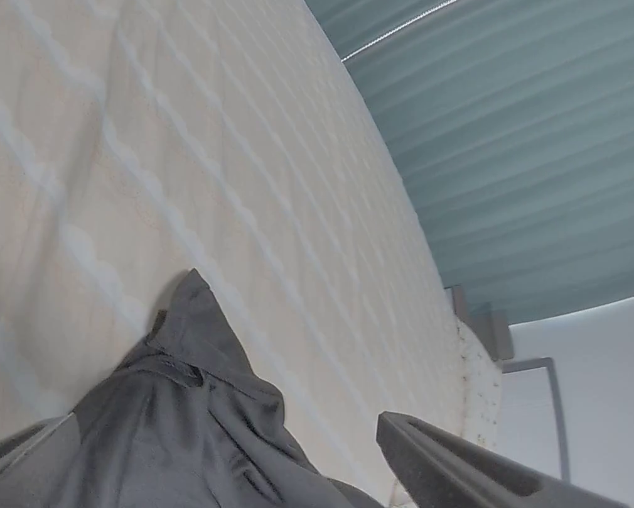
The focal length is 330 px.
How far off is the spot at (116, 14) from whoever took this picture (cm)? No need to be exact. 22 centimeters.
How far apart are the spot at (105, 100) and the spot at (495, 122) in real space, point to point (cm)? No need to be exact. 154 centimeters.
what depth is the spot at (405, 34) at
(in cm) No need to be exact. 120 centimeters.
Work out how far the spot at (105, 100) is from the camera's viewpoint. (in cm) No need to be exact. 19 centimeters.
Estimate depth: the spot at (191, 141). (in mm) 270 millimeters.
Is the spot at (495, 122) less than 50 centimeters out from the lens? No.
